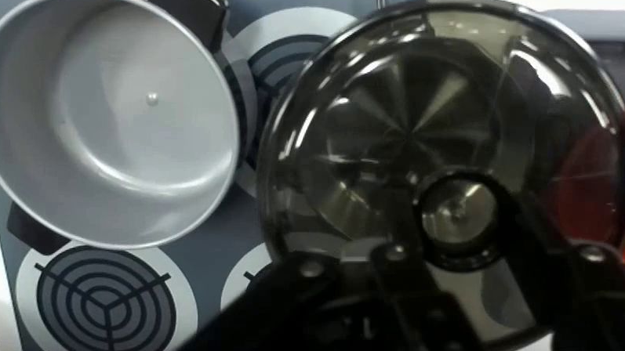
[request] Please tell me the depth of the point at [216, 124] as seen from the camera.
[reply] 0.322 meters.
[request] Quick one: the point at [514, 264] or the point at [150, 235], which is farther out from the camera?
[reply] The point at [150, 235].
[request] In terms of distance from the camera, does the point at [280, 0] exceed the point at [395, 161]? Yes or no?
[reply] Yes.
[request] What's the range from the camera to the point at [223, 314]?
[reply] 0.107 meters.
